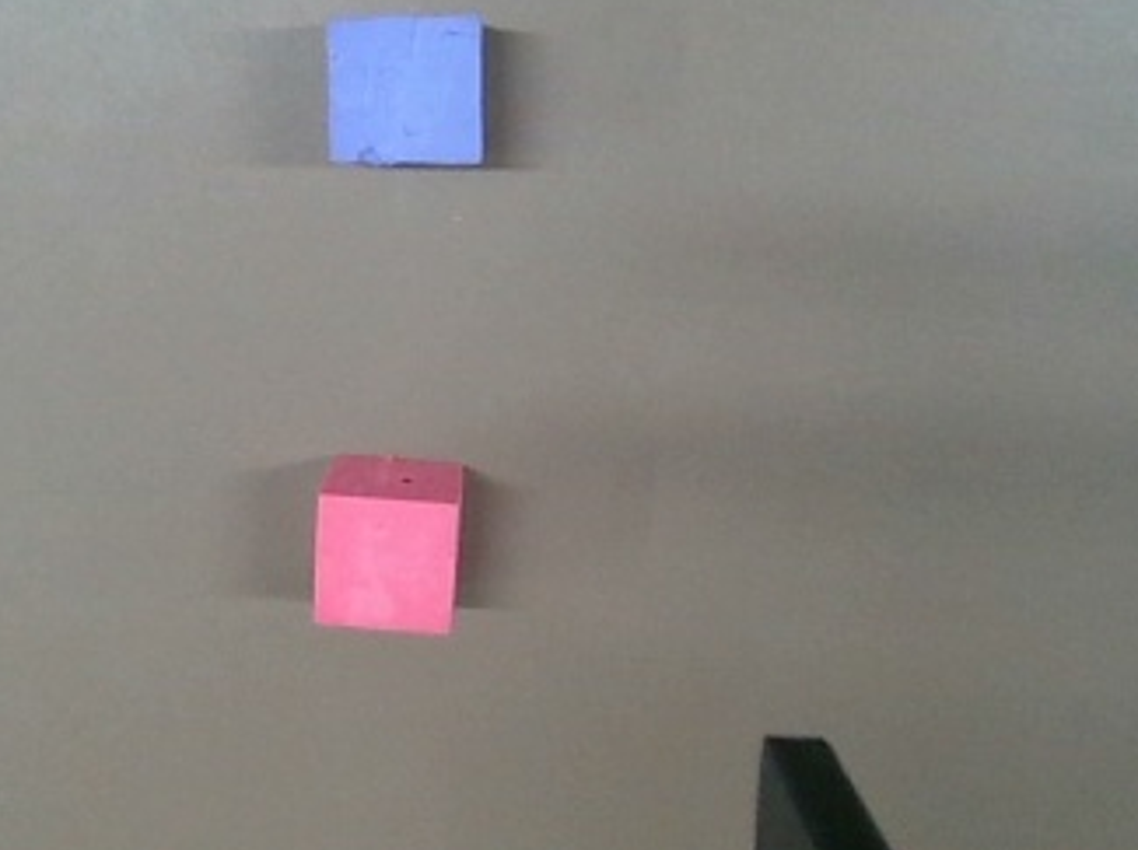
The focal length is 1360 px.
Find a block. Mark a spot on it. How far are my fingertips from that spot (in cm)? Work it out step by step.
Where the fingertips would meet: pixel (360, 814), depth ≈ 16.4 cm
Block: pixel (390, 512), depth ≈ 57.7 cm
Forward = object depth − fingertip depth = 57.7 − 16.4 = 41.3 cm
Right of the fingertips ≈ -1.3 cm
Down from the fingertips ≈ 2.7 cm
Distance = √(forward² + right² + down²) = √(41.3² + (-1.3)² + 2.7²) = 41.4 cm
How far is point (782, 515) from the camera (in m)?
0.628
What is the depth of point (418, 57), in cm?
54.6
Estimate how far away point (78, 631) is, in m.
0.654
